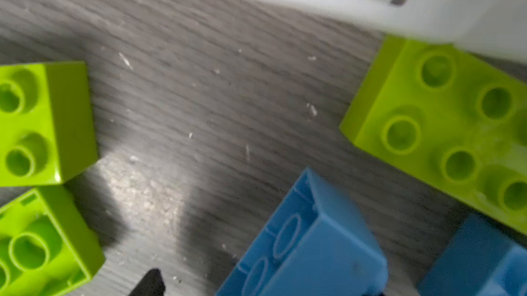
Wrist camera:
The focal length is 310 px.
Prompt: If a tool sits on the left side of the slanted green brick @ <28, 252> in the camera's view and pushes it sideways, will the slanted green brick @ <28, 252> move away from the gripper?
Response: no

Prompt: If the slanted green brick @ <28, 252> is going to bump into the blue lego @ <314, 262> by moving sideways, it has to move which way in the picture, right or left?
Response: right

